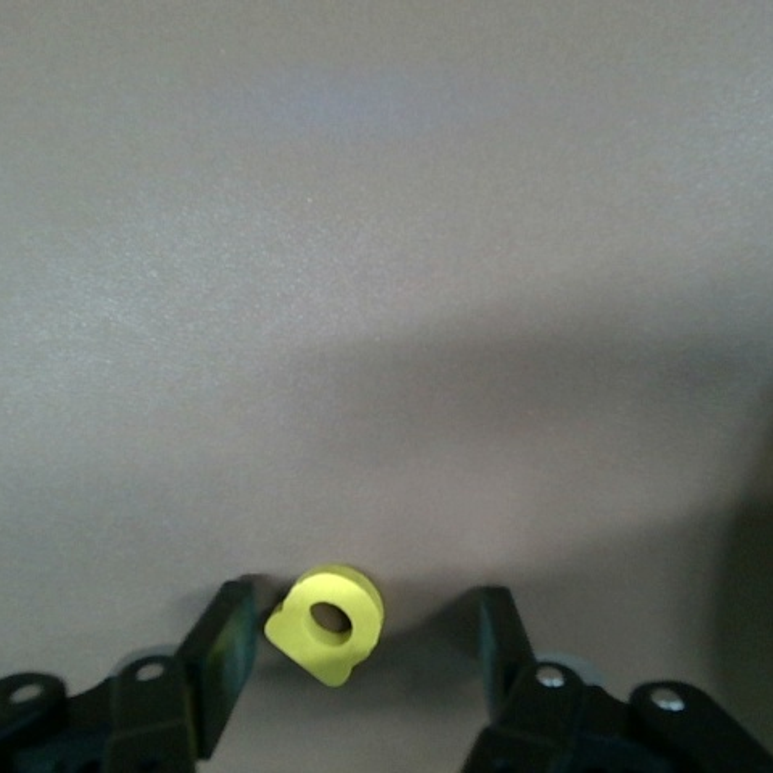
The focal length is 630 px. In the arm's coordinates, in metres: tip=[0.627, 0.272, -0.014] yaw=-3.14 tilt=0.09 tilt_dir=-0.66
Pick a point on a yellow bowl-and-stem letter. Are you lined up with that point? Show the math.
Yellow bowl-and-stem letter: pixel (326, 620)
Where the gripper would land: (368, 615)
Gap right in the picture ≈ -0.009 m
Gap up in the picture ≈ 0.003 m
Picture right, in the arm's axes = (cos(yaw), sin(yaw)) = (cos(-3.14), sin(-3.14)) = (-1.000, -0.002)
Picture up, in the arm's axes = (-sin(yaw), cos(yaw)) = (0.002, -1.000)
Move = gap right * picture right + gap up * picture up = -0.009 * (-1.000, -0.002) + 0.003 * (0.002, -1.000) = (0.009, -0.003) m
New position = tip + move = (0.627, 0.272) + (0.009, -0.003) = (0.636, 0.269) m
Distance to move = sqrt(0.009^2 + (-0.003)^2) = 0.009 m
Lined up (within 0.02 m)? 0.009 < 0.02, so yes
